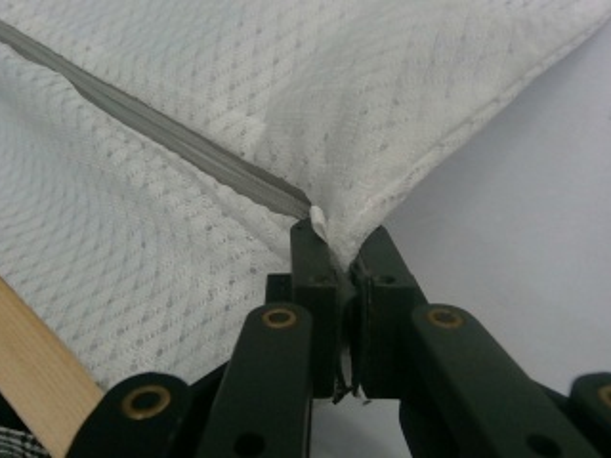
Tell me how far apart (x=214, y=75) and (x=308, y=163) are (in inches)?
2.73

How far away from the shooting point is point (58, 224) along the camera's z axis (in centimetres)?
17.3

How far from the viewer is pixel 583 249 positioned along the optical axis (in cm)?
13.7

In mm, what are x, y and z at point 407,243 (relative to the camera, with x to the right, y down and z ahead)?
(36, 5, 149)

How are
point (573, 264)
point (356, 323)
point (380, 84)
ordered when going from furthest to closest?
point (573, 264) → point (380, 84) → point (356, 323)

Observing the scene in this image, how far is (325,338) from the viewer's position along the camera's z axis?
0.080 meters

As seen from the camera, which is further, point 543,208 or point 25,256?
point 25,256

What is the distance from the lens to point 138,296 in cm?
14.8

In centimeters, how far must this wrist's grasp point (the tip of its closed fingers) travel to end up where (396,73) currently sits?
5.5

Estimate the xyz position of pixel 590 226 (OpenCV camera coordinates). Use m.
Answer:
(0.095, -0.001, 0.139)

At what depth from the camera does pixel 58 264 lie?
16.6cm

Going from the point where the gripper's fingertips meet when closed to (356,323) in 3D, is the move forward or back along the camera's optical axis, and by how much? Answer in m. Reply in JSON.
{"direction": "back", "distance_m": 0.027}

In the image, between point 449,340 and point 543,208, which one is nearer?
point 449,340

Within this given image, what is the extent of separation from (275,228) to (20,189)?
130 mm

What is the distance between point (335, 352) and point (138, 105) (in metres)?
0.146

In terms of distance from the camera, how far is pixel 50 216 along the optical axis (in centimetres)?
17.5

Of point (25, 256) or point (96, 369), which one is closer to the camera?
point (96, 369)

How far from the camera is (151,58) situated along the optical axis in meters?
0.179

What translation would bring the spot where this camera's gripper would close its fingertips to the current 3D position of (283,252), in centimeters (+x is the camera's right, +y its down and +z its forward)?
(-1.4, -0.1, 1.9)

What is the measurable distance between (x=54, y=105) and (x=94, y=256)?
75 millimetres

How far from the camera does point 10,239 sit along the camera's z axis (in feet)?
0.579

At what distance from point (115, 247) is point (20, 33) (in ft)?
0.434

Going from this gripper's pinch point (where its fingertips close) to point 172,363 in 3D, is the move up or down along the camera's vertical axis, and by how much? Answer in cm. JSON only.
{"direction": "down", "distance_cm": 3.5}

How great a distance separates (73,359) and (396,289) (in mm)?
139

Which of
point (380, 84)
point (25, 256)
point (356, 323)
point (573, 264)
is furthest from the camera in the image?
point (25, 256)

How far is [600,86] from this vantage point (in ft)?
0.514

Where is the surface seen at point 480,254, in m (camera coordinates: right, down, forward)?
(0.060, 0.009, 0.143)
